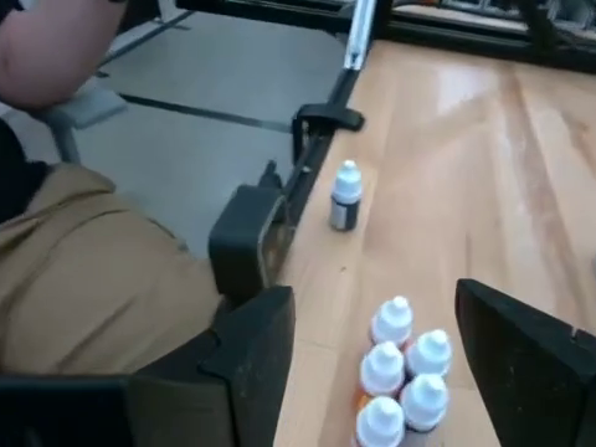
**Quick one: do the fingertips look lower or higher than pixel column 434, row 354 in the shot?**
higher

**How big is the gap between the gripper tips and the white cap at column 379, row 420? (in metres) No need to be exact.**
0.06 metres

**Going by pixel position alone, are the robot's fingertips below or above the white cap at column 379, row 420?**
above

